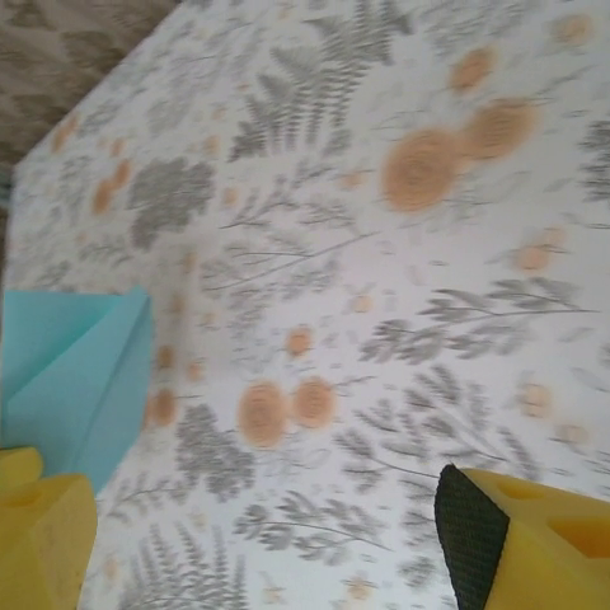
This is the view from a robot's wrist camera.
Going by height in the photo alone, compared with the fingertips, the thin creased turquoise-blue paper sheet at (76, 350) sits higher.
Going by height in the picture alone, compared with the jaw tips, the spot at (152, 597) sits lower.
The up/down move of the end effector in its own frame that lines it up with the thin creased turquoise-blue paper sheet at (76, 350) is 3.0 inches down.
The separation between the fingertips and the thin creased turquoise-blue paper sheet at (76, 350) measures 8.9 inches.
